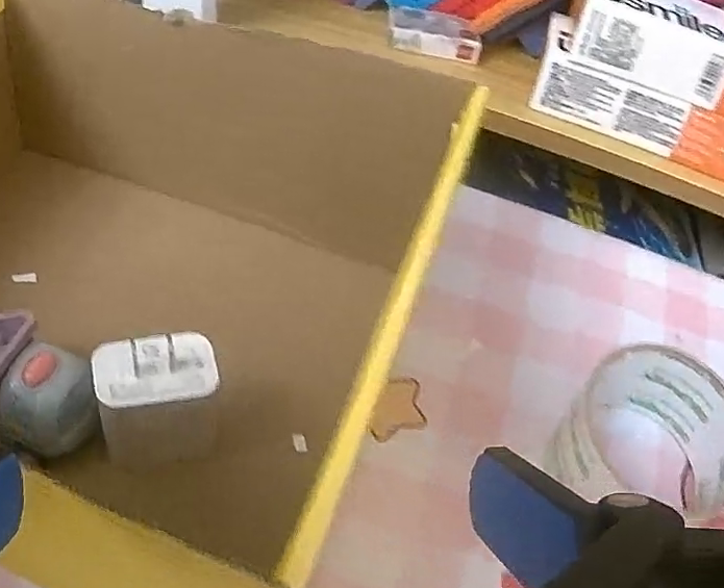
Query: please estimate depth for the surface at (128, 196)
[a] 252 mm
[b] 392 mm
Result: [b] 392 mm
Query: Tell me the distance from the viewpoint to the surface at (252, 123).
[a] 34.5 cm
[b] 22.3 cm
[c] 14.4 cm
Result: [a] 34.5 cm
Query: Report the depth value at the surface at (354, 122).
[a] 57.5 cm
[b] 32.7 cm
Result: [b] 32.7 cm
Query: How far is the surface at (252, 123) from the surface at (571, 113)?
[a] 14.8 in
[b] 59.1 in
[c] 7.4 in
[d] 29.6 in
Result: [c] 7.4 in
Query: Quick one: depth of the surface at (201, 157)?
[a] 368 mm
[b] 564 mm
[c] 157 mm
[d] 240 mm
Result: [a] 368 mm
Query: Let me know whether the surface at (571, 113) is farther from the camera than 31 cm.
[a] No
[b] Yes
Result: [b] Yes
